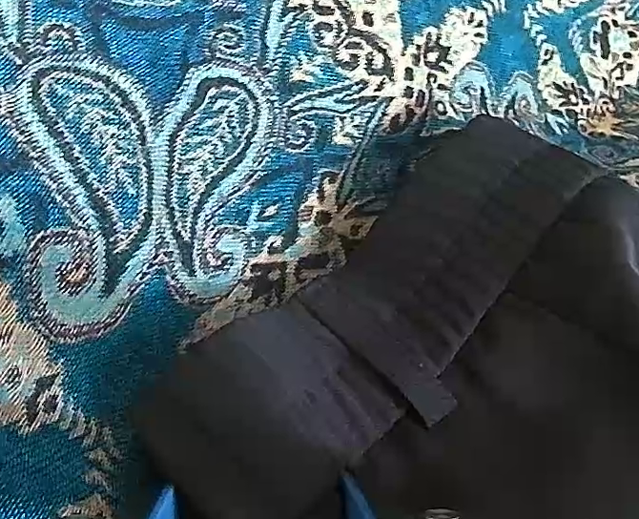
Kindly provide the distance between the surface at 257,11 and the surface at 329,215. Around 67 mm
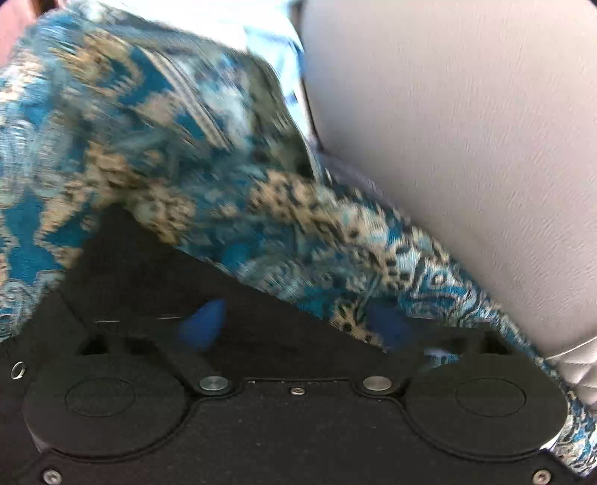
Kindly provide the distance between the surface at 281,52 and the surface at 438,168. Around 141 mm
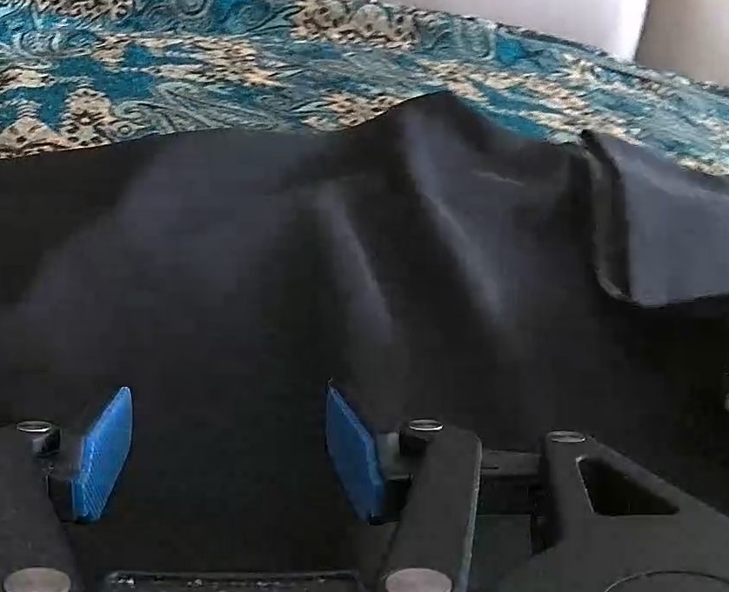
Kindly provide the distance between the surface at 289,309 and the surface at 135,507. Around 83 mm
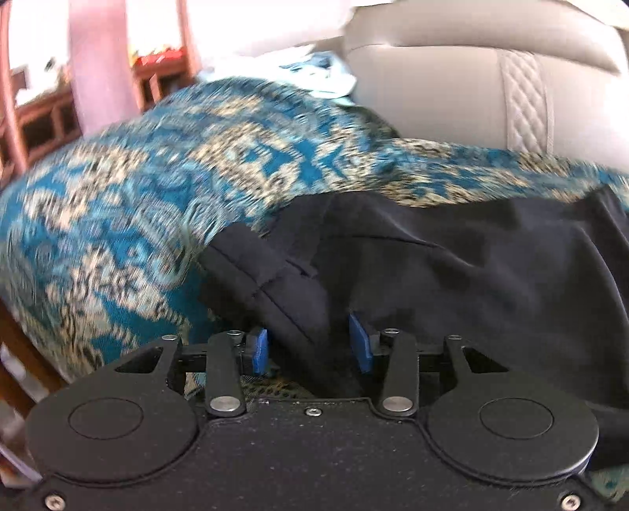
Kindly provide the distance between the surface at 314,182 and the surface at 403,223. Around 165 mm
